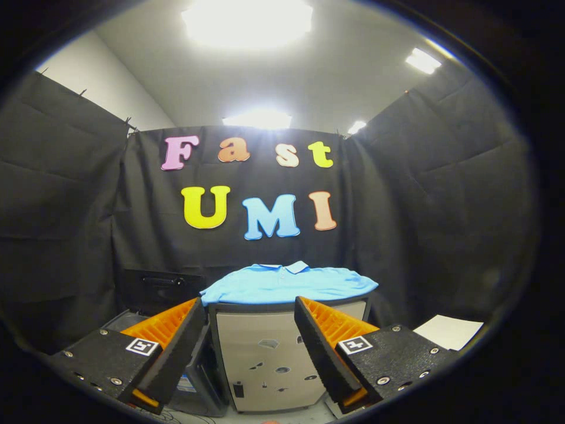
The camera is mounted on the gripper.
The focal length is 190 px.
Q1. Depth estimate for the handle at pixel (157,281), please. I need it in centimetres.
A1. Approx. 53.7 cm.

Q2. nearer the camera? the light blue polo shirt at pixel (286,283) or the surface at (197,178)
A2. The light blue polo shirt at pixel (286,283).

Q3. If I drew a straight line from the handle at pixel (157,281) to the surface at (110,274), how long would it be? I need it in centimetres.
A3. Approx. 60.2 cm.

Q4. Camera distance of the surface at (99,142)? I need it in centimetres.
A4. Approx. 73.6 cm.

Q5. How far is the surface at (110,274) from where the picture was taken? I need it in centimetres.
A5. Approx. 73.0 cm.

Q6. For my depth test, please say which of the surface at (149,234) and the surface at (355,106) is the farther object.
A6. The surface at (355,106).

